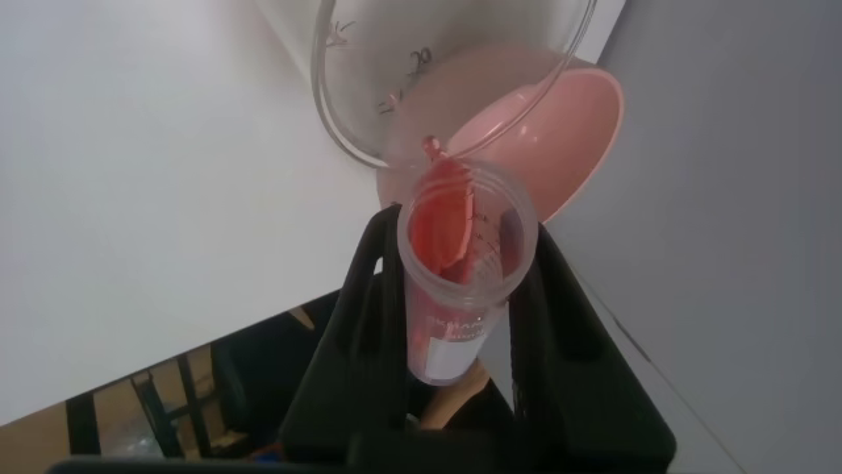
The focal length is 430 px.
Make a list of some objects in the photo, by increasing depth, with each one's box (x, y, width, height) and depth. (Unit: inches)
1. clear measuring beaker: [260, 0, 336, 169]; 9.1 in
2. pink plastic cup: [447, 67, 177, 154]; 11.3 in

